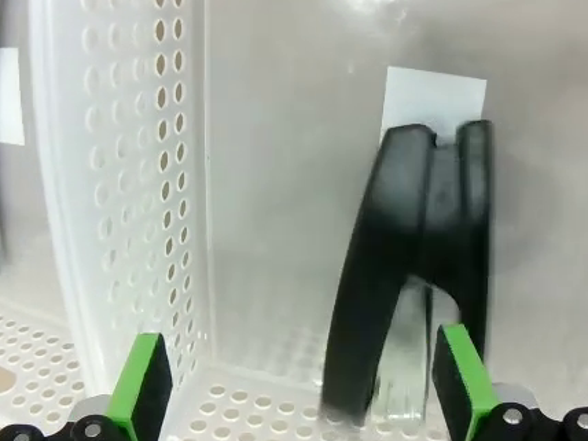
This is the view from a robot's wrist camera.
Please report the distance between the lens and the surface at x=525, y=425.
~95 millimeters
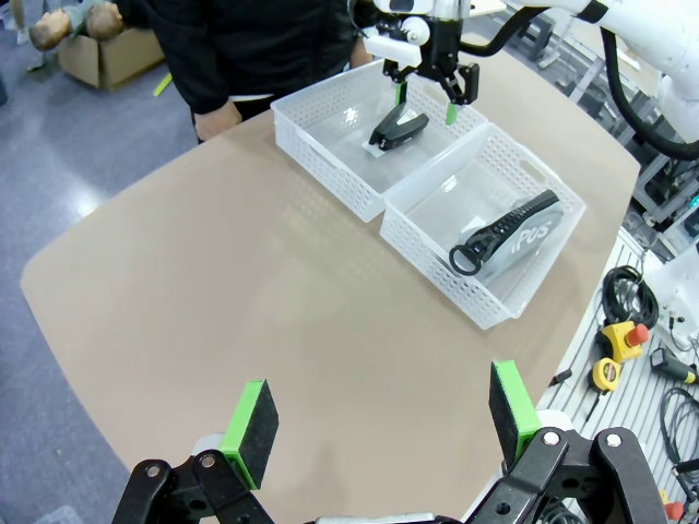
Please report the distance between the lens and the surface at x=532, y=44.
~2886 millimeters
